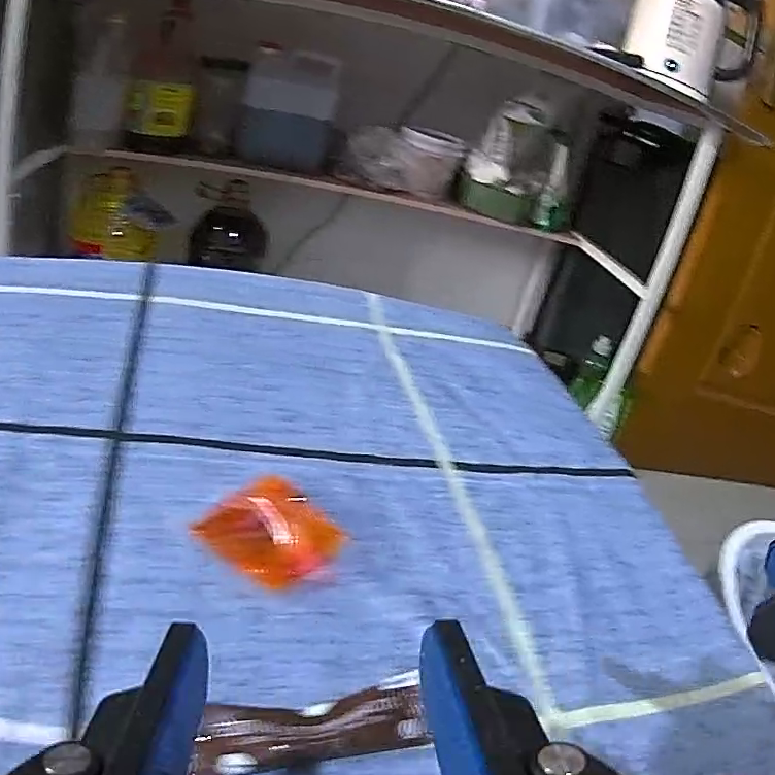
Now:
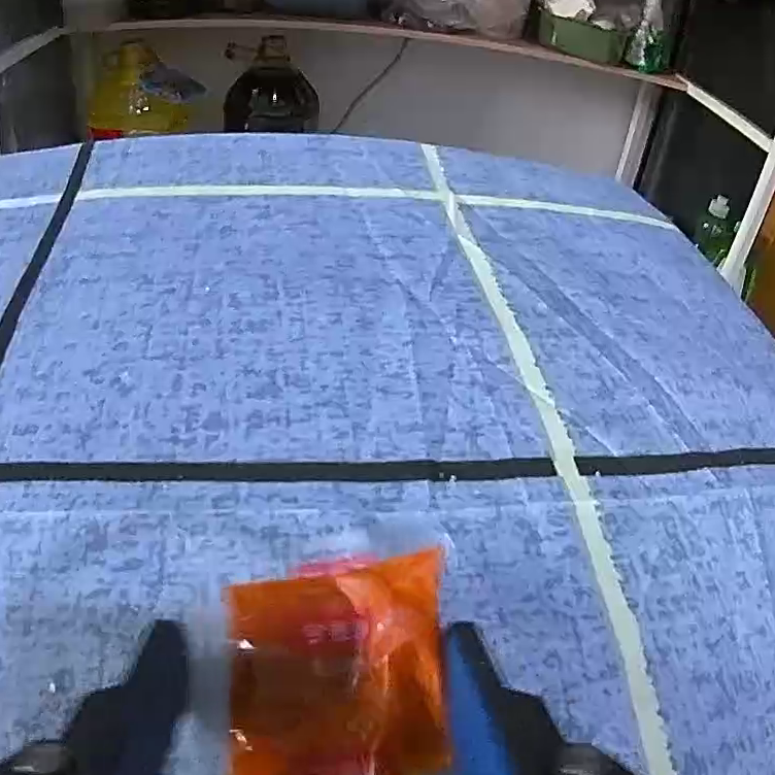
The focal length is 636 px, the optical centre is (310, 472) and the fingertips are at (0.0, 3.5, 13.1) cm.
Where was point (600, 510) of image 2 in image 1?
[464, 484]
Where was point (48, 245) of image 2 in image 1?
[141, 327]
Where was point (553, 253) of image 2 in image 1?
[446, 364]
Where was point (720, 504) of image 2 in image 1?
[534, 489]
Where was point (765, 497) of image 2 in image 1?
[563, 488]
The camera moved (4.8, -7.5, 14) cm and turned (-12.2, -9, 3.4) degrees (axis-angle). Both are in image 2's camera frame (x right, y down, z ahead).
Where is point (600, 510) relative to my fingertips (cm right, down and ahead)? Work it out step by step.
Match in image 1: (464, 484)
Lens distortion: significant, but it mostly cancels in the depth
Corrected for the turn = (464, 484) rotated by (12.2, 9, -3.4) degrees = (576, 331)
Disparity in y = 331 - 510 = -179 px
Pixels from centre = 331 - 472 = -141 px
Depth = (focal length * move down - pixels from centre * move ahead) / disparity = (636 * (-7.5) - (-141) * 14) / (-179) = (-4770 - (-1974)) / (-179) = -2796 / (-179) = 15.6 cm
Right of the camera: about 7.7 cm
Down from the camera: about 1.0 cm
From the fingertips = (right, down, depth) - fingertips = (7.7, 1.0, 15.6) - (0.0, 3.5, 13.1) = (7.7, -2.5, 2.5) cm
Between the fingers? no
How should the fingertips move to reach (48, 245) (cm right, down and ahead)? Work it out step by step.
Match in image 1: (141, 327)
Lens distortion: too large to triangulate
Depth: about 22.1 cm
Right of the camera: about -10.2 cm
Down from the camera: about -8.8 cm
From the fingertips = (right, down, depth) - fingertips = (-10.2, -8.8, 22.1) - (0.0, 3.5, 13.1) = (-10.2, -12.3, 9.0) cm
Between the fingers? no
